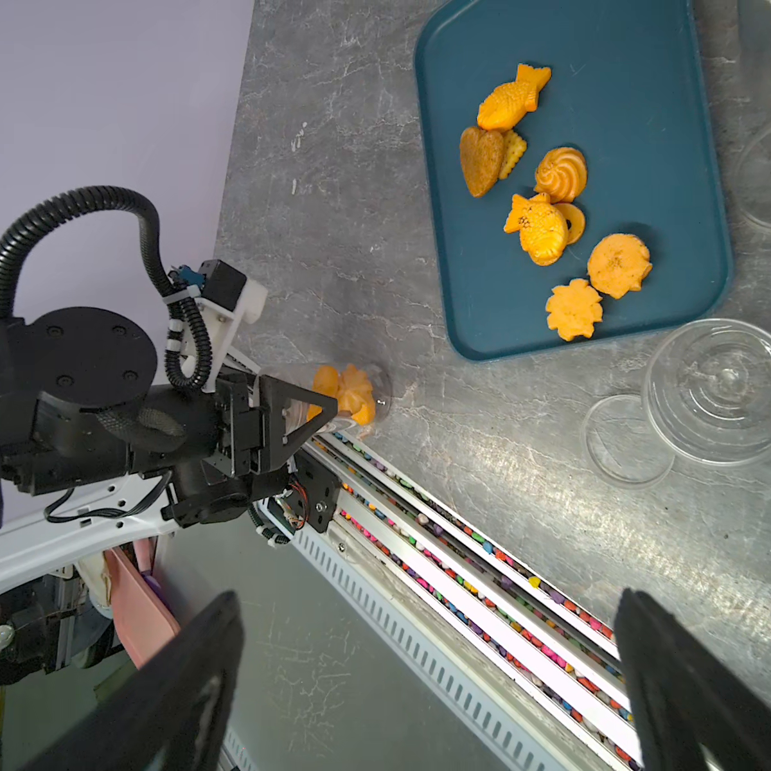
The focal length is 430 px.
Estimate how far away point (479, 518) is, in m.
0.400
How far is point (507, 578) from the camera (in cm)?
40.6
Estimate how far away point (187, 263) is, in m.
0.650
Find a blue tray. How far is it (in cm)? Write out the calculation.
Position in the image: (624, 103)
Opposite edges: (430, 186), (712, 143)
Span in the image = √((712 - 430)² + (186 - 143)²) = 285 px
Actual span ≈ 22.6 cm
Distance from the camera = focal length × actual span / span in the image = 430 × 22.6 / 285 = 34.1 cm
